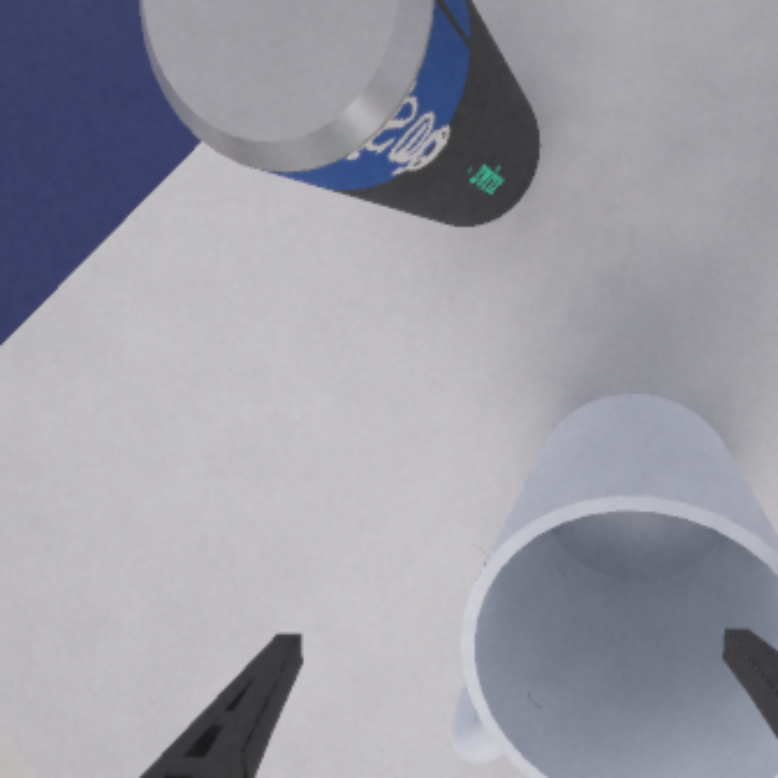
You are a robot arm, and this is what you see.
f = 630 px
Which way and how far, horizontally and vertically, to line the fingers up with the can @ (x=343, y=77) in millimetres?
left: 28 mm, up: 101 mm

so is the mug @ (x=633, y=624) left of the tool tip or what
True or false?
false

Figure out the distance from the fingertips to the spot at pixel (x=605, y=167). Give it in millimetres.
164 mm

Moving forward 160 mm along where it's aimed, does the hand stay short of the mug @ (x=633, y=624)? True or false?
false

